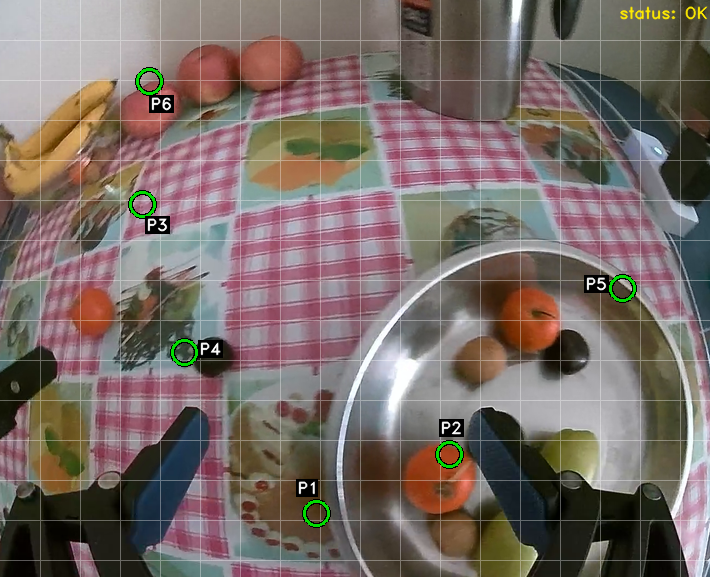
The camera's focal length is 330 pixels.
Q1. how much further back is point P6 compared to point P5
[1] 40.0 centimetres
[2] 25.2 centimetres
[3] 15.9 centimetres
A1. 3

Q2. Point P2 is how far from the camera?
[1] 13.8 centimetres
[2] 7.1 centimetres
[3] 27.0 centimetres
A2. 1

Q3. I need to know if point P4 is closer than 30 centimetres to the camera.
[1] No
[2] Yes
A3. 2

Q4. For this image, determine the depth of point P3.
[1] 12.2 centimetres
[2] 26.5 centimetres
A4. 2

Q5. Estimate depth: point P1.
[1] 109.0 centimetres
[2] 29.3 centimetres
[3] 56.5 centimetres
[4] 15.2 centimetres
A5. 4

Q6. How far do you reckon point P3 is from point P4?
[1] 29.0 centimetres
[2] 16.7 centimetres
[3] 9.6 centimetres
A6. 2

